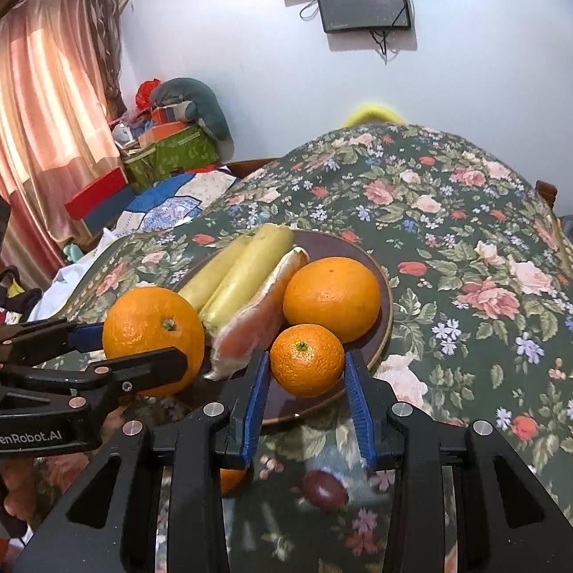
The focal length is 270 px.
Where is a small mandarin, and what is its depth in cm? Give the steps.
Position in the image: (307, 359)
Edges: (269, 360), (344, 360)
Apparent span = 344 - 269 = 75 px
Real span ≈ 3.1 cm
Depth = focal length × real span / apparent span = 270 × 3.1 / 75 = 11.2 cm
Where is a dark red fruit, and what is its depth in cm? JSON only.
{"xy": [326, 487], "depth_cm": 11.0}
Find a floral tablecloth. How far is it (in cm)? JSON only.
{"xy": [489, 265], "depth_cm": 22.7}
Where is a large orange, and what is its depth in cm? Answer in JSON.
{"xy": [154, 337], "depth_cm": 12.6}
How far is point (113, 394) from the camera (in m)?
0.087
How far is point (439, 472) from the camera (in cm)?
4.9
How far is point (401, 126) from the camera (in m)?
0.459
